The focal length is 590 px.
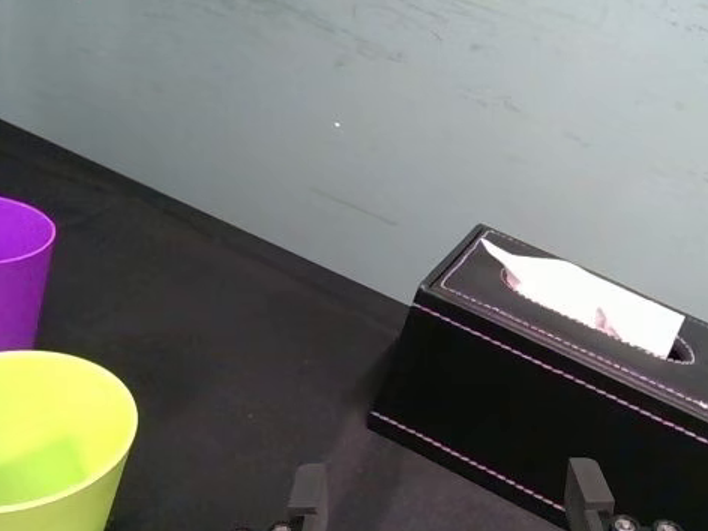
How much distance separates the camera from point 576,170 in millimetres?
622

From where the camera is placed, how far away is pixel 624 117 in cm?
58.6

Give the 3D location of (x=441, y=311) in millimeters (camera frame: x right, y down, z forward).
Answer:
(44, 23, 291)

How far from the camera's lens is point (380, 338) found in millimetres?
417

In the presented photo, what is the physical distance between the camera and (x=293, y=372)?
14.16 inches

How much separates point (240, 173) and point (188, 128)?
9.5cm

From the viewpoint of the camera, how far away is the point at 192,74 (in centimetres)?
78.8

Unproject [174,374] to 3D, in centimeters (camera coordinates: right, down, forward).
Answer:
(-9.8, 6.0, 33.3)

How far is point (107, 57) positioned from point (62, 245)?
1.692ft

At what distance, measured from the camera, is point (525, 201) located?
655 mm

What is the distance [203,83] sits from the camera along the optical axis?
2.578 feet

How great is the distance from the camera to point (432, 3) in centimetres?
63.5

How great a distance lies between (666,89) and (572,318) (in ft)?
1.234

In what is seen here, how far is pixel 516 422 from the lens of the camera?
0.962 feet

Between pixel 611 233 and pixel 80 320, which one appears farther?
pixel 611 233

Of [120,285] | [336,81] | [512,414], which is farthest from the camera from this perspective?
[336,81]

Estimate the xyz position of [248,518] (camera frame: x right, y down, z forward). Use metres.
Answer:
(-0.047, 0.113, 0.263)

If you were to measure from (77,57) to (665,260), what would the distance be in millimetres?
806

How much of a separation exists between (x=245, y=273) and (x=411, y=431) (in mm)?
187

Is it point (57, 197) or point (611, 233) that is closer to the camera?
point (57, 197)

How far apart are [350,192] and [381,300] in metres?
0.308

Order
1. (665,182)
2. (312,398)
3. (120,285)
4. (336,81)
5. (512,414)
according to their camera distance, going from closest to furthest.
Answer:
(512,414) < (312,398) < (120,285) < (665,182) < (336,81)

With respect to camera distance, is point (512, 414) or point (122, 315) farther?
point (122, 315)
